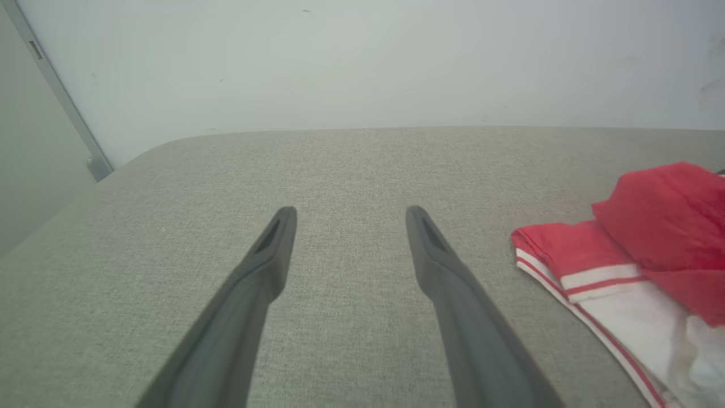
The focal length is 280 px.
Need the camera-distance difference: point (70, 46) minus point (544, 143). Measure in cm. 22.3
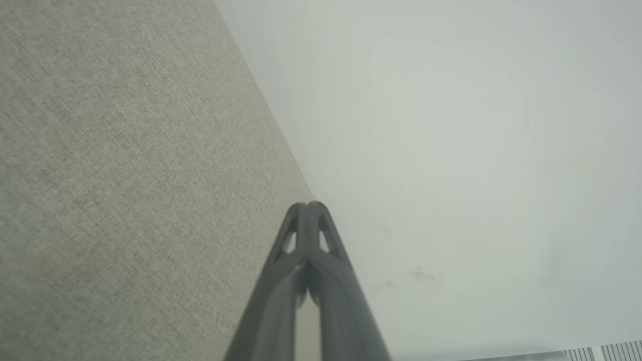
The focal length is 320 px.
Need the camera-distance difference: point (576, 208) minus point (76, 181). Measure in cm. 59.4
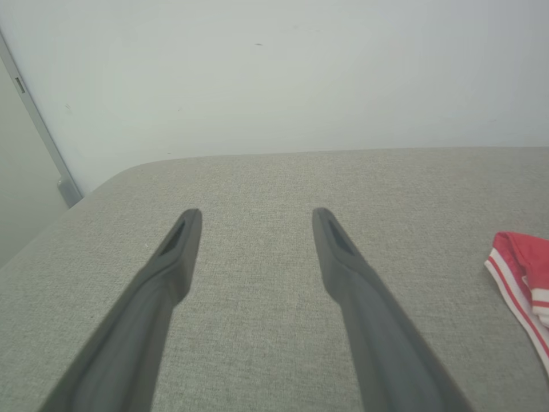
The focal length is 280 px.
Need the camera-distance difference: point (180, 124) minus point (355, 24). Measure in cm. 16.6
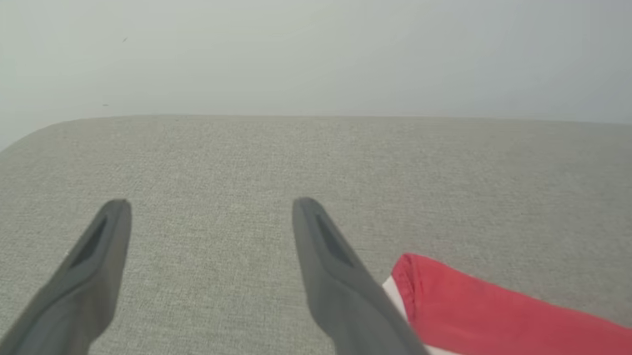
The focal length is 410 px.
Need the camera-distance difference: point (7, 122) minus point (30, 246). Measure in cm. 44.8
